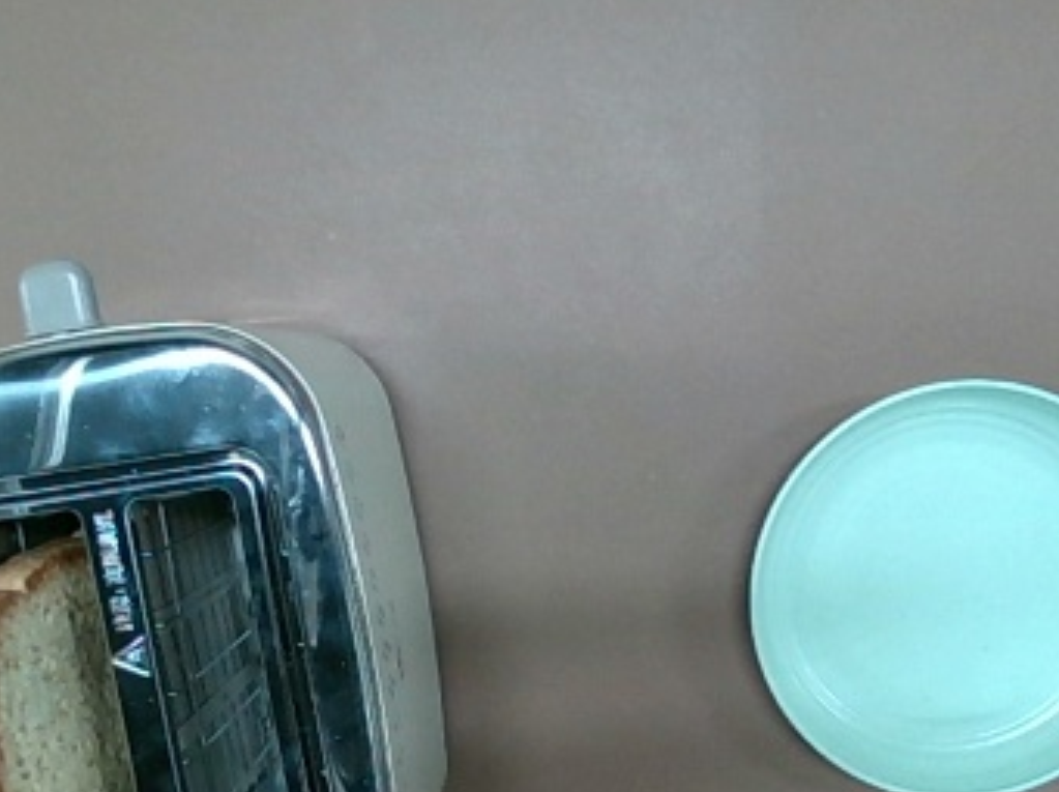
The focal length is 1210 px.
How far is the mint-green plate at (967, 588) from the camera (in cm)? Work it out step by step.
Actual size: about 19.9 cm
Opposite edges: (872, 404), (1058, 776)
Size in pixels = sqrt((1058 - 872)^2 + (776 - 404)^2) = 416 px
Depth = focal length * actual size / size in pixels = 1210 * 19.9 / 416 = 57.9 cm
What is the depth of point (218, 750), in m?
0.43
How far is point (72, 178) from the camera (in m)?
0.56
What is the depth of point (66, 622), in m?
0.41
